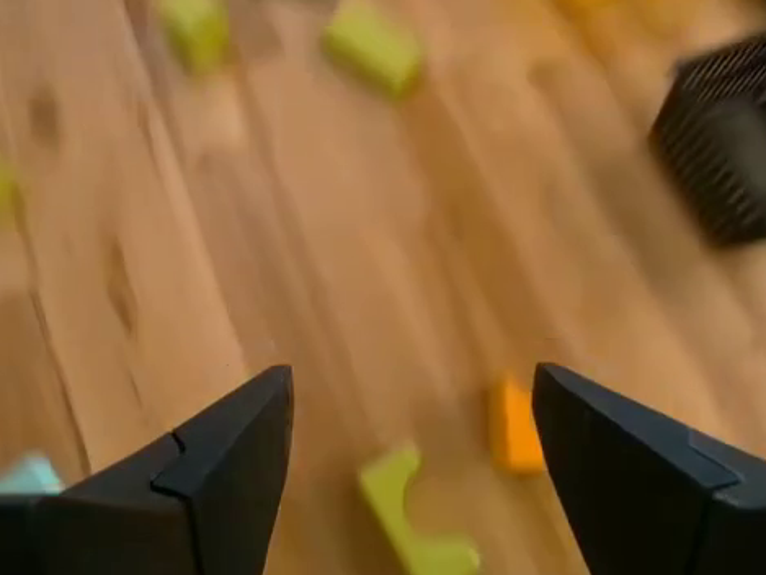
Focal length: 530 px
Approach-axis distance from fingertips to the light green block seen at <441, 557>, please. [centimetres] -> The light green block seen at <441, 557>: 9.6 cm.
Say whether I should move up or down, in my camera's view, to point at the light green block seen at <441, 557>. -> Camera frame says down.
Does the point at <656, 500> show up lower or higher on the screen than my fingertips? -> The point at <656, 500> is lower in the frame.
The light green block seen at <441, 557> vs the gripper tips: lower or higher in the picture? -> In the picture, the light green block seen at <441, 557> appears lower than the gripper tips.
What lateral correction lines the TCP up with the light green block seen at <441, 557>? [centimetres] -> Close to 2.4 cm right.
